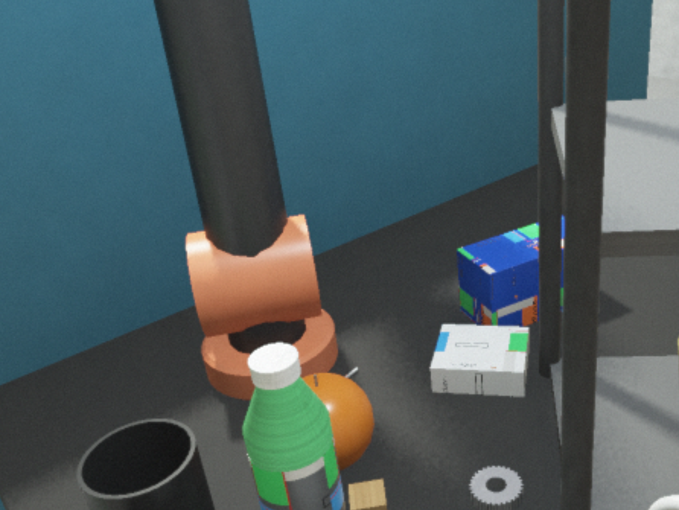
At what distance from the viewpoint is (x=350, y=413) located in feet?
1.929

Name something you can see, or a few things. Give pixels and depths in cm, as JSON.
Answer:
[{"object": "bottle", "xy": [294, 468], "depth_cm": 48.6}, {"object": "cube", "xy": [369, 507], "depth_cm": 54.7}, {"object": "gear", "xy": [497, 498], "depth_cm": 55.4}]

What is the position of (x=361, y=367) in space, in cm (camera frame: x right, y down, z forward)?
(2.2, 10.8, 74.0)

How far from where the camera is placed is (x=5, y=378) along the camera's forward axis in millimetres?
799

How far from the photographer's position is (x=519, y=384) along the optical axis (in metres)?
0.660

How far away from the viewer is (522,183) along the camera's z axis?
107.5 cm

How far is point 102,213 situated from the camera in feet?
2.614

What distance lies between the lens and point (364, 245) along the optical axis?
0.965 meters

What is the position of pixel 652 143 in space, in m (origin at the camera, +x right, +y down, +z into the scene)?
(0.203, -0.072, 0.481)

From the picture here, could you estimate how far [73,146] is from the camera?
29.93 inches

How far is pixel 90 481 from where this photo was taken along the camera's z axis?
54.3 centimetres
